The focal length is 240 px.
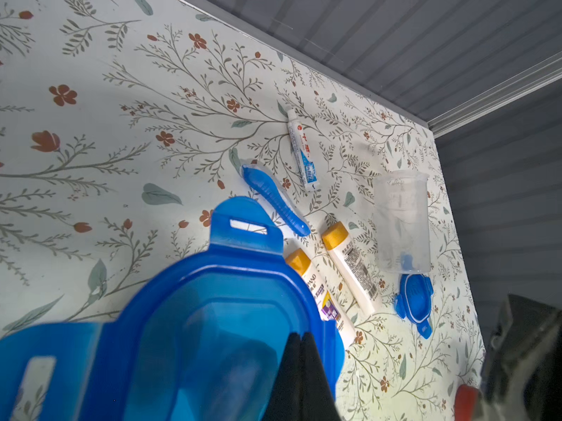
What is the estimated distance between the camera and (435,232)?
1.608 feet

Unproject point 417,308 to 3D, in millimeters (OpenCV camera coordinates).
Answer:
(234, 157, 387)

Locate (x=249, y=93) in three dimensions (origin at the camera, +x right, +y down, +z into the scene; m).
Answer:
(-0.038, -0.138, 0.300)

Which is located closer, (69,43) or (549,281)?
(69,43)

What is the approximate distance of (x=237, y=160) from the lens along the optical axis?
0.882 feet

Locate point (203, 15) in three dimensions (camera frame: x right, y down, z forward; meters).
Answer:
(-0.091, -0.218, 0.288)

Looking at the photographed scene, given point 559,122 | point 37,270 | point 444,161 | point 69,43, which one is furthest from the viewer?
point 444,161

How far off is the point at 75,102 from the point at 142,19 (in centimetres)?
11.2

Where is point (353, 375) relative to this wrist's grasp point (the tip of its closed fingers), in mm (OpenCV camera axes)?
(85, 143, 193)

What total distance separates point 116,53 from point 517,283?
0.79 m

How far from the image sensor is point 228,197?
253mm

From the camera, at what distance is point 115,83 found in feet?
0.72

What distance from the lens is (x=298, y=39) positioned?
38.4cm

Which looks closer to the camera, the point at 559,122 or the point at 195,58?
the point at 195,58

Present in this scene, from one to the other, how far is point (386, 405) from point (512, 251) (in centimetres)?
46.5

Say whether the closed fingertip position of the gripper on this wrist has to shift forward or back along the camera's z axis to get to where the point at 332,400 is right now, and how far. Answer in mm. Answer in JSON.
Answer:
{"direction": "back", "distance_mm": 32}

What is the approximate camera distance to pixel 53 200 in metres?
0.18

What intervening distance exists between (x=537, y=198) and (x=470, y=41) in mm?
345

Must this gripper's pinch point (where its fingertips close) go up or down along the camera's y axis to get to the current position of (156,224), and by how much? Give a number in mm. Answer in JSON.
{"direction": "up", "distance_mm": 39}

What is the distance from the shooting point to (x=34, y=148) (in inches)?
7.17

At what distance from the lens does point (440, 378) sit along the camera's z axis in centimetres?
38.4

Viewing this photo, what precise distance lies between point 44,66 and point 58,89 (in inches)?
0.72

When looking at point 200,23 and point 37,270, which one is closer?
point 37,270

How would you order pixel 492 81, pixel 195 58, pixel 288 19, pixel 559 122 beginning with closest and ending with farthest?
pixel 195 58
pixel 288 19
pixel 559 122
pixel 492 81

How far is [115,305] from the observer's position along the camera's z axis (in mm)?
185

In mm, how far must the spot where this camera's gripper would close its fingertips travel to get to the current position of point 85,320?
166

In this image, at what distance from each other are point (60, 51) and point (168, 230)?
0.519 ft
